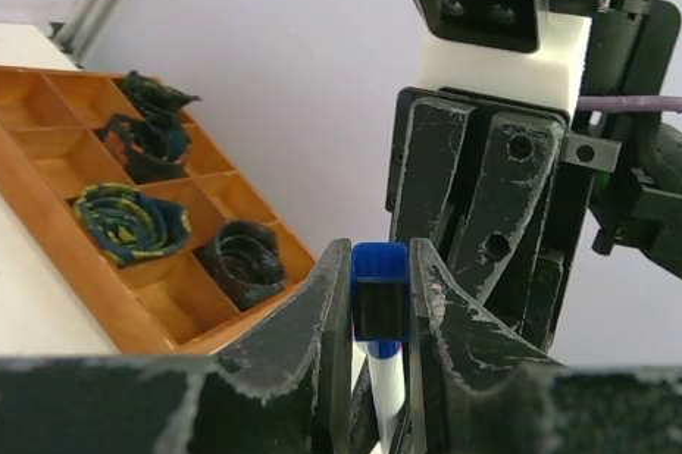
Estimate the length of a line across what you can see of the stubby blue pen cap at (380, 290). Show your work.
Physical span ≈ 2.2 cm
Opposite edges: (380, 243), (380, 341)
Apparent span = 341 - 243 = 98 px
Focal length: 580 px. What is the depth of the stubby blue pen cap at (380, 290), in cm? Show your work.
Distance from the camera = focal length × physical span / apparent span = 580 × 2.2 / 98 = 13.0 cm
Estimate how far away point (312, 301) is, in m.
0.10
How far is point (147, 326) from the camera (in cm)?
46.3
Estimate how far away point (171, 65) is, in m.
0.78
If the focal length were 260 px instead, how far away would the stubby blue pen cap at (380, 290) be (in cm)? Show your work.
Distance from the camera = focal length × physical span / apparent span = 260 × 2.2 / 98 = 5.8 cm
